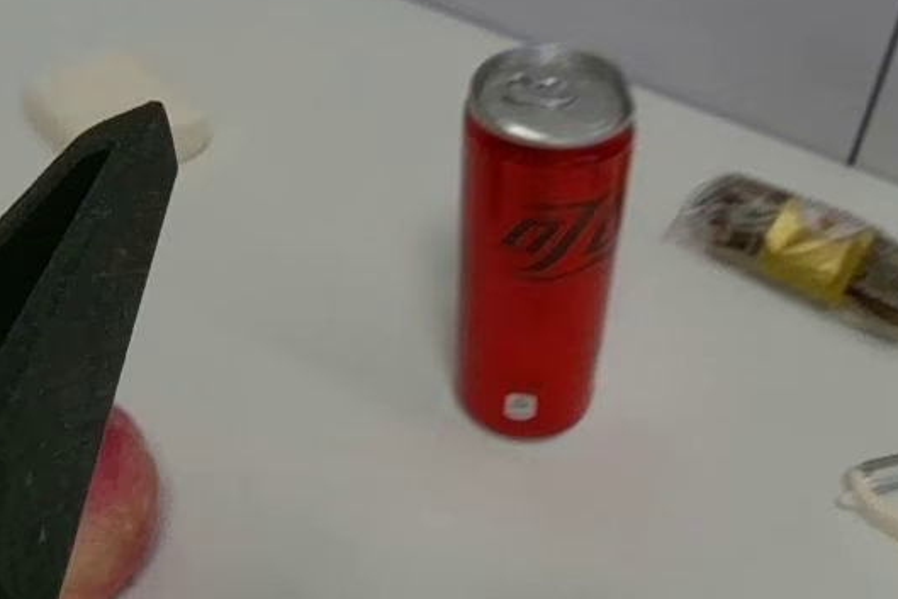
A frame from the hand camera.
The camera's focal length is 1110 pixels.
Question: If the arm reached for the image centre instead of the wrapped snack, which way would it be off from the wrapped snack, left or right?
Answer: left

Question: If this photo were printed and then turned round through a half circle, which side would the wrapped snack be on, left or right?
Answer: left

